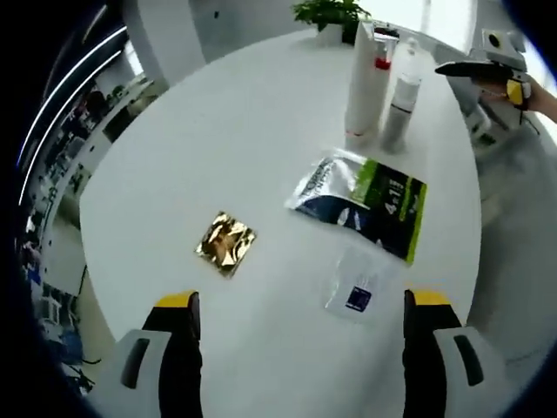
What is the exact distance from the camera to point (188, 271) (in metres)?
0.192

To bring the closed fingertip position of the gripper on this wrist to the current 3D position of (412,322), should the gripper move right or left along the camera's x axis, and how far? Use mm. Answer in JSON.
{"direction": "right", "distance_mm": 61}

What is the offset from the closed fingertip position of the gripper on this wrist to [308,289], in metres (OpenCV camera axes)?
(0.015, 0.024, 0.049)

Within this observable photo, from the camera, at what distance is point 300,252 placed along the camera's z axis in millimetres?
192

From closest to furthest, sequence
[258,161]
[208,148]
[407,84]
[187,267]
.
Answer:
[407,84]
[187,267]
[258,161]
[208,148]

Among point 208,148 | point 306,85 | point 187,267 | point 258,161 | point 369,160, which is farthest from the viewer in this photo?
point 306,85

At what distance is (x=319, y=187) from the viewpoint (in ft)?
0.724

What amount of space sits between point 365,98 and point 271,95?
265mm

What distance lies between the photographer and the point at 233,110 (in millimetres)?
339

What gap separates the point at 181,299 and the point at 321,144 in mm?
254

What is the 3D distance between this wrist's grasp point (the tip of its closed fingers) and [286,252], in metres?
0.070

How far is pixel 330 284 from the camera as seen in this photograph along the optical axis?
0.174 m

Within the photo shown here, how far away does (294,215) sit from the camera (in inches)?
8.30

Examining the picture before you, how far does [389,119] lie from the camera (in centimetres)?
19.2

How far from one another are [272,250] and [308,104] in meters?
0.284

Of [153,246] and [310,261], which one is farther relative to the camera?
[153,246]

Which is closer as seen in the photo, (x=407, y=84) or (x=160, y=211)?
(x=407, y=84)

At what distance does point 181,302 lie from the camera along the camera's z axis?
78 mm

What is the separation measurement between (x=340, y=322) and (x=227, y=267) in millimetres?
134

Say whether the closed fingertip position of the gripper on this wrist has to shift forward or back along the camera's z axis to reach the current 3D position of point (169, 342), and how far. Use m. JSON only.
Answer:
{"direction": "back", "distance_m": 0.073}

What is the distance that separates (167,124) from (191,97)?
14.3 cm

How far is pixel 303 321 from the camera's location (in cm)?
16.0

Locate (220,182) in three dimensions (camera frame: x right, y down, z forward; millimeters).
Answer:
(-108, -47, 247)

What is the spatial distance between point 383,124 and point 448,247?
23.1cm

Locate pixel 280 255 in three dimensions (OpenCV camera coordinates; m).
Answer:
(-0.016, 0.043, 0.192)

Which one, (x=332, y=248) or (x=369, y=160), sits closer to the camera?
(x=332, y=248)

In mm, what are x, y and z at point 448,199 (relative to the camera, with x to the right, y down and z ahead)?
(219, -22, 197)
